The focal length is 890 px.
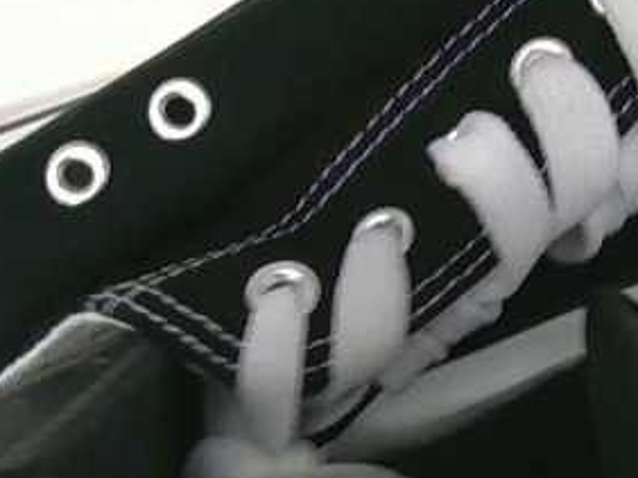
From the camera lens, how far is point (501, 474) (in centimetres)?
17.7

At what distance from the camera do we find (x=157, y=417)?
126mm

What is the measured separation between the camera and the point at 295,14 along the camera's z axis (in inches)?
4.89

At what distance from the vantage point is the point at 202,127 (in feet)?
0.398

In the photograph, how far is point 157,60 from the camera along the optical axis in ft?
0.414

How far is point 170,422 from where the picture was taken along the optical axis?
0.131m

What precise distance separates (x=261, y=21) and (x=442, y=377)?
0.334ft

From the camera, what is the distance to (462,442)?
19.0 centimetres

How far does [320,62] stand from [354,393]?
0.047m

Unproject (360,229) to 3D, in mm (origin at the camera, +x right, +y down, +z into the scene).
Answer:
(6, -1, 115)

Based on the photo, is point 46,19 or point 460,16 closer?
point 460,16

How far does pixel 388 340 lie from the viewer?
119mm

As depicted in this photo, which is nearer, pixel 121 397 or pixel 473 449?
pixel 121 397

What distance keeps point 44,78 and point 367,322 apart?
0.262ft

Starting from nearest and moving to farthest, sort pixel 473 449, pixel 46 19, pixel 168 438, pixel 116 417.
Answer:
1. pixel 116 417
2. pixel 168 438
3. pixel 46 19
4. pixel 473 449

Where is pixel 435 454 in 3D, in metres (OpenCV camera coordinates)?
(0.025, 0.046, 0.190)

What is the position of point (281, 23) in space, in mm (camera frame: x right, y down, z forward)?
(-5, -30, 124)

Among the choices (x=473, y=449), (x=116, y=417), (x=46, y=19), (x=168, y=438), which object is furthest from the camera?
(x=473, y=449)

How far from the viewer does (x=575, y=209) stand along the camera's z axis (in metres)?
0.121

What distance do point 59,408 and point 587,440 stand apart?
115mm

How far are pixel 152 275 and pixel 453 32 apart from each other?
0.052m
